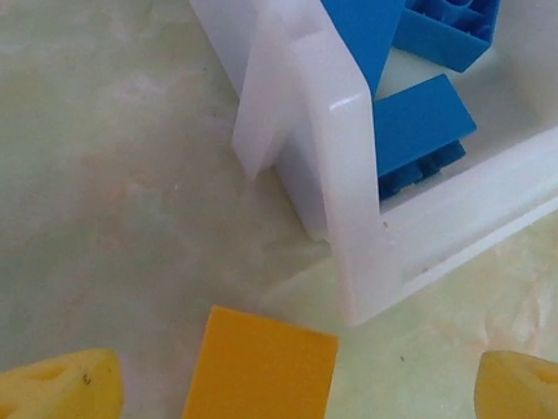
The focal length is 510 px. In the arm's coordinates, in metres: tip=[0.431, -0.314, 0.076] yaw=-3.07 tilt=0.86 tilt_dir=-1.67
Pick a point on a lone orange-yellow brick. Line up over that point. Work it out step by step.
Lone orange-yellow brick: at (255, 410)
Spot straight below the gripper: (277, 347)
Gap right in the image: about -0.005 m
Gap up in the image: about -0.014 m
Image right, in the arm's axes = (cos(yaw), sin(yaw)) = (cos(-3.07), sin(-3.07)) = (-0.997, -0.072)
Image up, in the arm's axes = (-sin(yaw), cos(yaw)) = (0.072, -0.997)
Move = gap right * image right + gap up * image up = -0.005 * (-0.997, -0.072) + (-0.014) * (0.072, -0.997) = (0.004, 0.014) m
Goal = tip + move = (0.431, -0.314) + (0.004, 0.014) = (0.435, -0.300) m
Distance to move = sqrt(0.004^2 + 0.014^2) = 0.015 m
Lined up already (within 0.02 m)? 0.015 < 0.02, so yes
